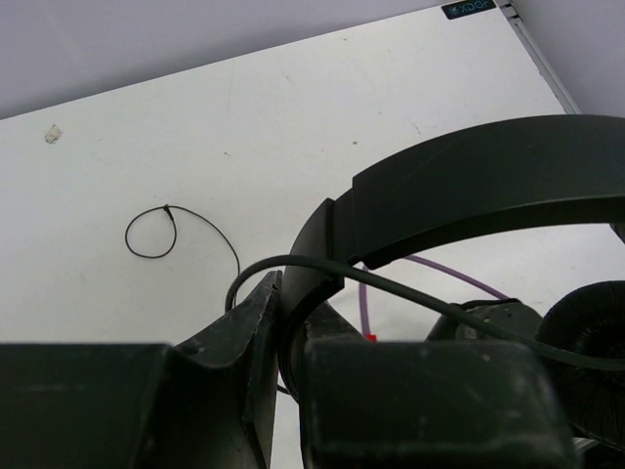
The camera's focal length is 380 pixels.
- How much further away from here is the spot at column 194, row 87 than the curved headband near column 469, row 186 in inches?
- 22.1 in.
- Any idea how far the curved headband near column 469, row 186 is from the spot at column 565, row 269 in inches?
- approx 25.7 in
- Tell me the distance between the camera and the spot at column 586, row 356. Measure in inches.
- 6.2 in or so.
- What depth does the camera see the spot at column 565, row 269 at in inches?
- 23.4 in from the camera.
- How far does the spot at column 349, row 24 lie from the point of view of this shot in inches?
- 27.0 in, roughly.
- How far from the camera would you say the spot at column 72, row 55 is in inches?
- It's 21.4 in away.
